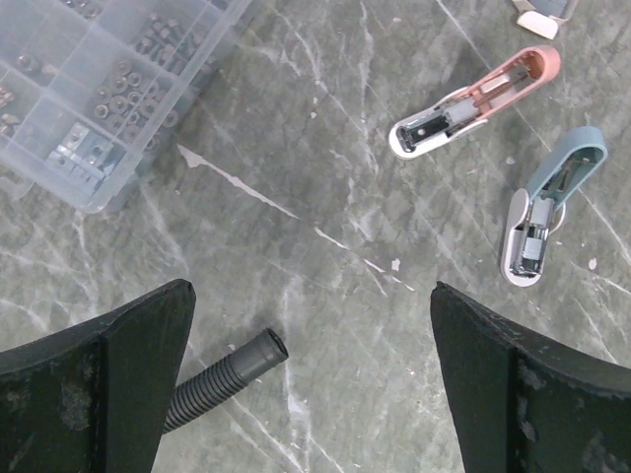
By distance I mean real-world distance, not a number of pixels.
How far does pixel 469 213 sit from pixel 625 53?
0.167 metres

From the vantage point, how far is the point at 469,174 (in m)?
0.303

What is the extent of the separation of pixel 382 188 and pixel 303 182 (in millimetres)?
56

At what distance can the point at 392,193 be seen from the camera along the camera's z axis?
0.303 m

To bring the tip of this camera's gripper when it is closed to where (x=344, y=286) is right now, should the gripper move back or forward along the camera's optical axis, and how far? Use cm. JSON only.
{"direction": "forward", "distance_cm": 15.1}

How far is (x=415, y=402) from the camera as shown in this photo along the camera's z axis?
0.971ft

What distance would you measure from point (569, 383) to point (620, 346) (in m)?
0.298

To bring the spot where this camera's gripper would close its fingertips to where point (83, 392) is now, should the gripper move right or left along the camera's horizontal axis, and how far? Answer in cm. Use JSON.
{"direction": "left", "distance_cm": 4.4}

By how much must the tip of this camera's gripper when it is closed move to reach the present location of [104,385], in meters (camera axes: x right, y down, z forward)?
(-0.043, 0.014, -0.058)

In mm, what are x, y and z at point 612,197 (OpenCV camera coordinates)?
(216, -28, 300)

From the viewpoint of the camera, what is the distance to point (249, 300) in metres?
0.301

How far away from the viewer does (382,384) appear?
29.7 cm

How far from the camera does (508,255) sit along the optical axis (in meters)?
0.291

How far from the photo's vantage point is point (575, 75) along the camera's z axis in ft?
1.000

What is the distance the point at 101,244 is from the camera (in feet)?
0.998

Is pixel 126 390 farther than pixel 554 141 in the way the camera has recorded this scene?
No

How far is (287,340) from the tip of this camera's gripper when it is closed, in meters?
0.161

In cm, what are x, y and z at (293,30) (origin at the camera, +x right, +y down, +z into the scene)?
(-1.6, -15.0, 30.9)

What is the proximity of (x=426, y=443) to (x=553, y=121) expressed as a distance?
0.249 meters

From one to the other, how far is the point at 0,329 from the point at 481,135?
0.369m

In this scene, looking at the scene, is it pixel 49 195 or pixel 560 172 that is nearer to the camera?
pixel 560 172

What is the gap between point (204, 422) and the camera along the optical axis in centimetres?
29.8

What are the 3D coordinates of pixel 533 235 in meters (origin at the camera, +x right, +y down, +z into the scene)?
(0.148, -0.001, 0.283)

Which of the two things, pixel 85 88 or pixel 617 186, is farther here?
pixel 617 186

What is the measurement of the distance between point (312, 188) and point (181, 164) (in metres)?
0.094

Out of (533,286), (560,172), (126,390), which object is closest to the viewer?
(126,390)

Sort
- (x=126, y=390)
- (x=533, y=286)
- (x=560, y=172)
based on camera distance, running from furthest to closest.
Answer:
(x=533, y=286) > (x=560, y=172) > (x=126, y=390)
